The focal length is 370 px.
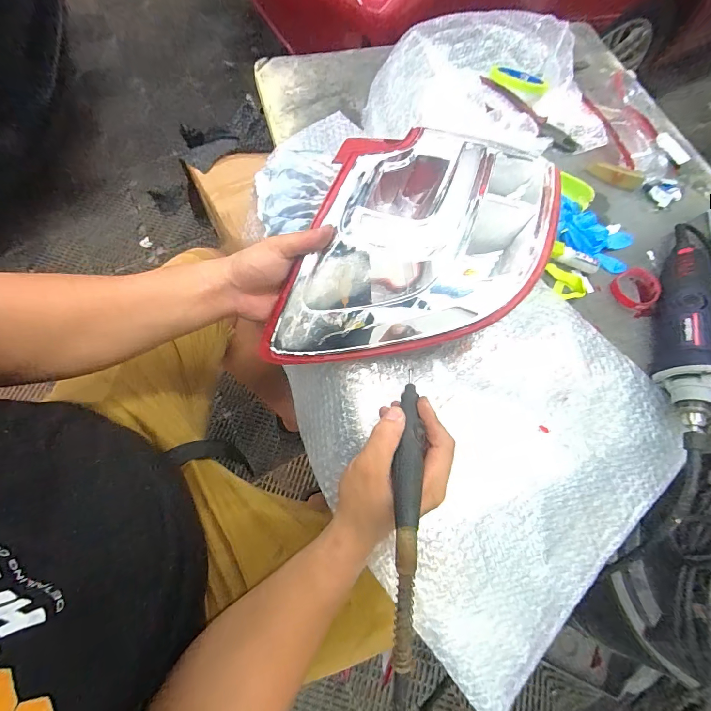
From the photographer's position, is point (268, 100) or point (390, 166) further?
point (268, 100)

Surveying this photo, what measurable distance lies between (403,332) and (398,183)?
7.44 inches

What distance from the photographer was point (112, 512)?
0.324 m

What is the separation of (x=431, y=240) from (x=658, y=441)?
35.1 cm

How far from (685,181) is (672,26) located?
1304 mm

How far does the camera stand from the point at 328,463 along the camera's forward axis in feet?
1.388

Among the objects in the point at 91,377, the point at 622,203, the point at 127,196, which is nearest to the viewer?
the point at 91,377

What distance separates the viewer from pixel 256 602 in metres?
0.327

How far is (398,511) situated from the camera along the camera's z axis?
27.8cm

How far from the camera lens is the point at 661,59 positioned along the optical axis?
140.6 centimetres

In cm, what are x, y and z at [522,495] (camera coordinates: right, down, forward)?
(17.6, 14.7, 38.7)

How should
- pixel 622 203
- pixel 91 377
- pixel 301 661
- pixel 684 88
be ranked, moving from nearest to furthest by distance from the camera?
pixel 301 661
pixel 91 377
pixel 622 203
pixel 684 88

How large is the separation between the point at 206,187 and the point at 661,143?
3.351 feet

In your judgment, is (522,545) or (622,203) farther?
(622,203)

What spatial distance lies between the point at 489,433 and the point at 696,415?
22.2cm

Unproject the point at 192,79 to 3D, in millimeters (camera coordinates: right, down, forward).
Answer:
(-729, -1232, 1641)

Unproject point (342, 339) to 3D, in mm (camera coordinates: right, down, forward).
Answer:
(-14, -17, 391)

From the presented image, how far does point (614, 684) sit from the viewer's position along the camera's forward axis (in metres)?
0.757

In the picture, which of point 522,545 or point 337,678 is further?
point 337,678

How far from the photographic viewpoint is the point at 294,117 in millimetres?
602

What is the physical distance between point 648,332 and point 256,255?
500mm

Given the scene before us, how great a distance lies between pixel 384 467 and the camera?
0.300 metres

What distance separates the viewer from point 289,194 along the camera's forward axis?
1.720 ft
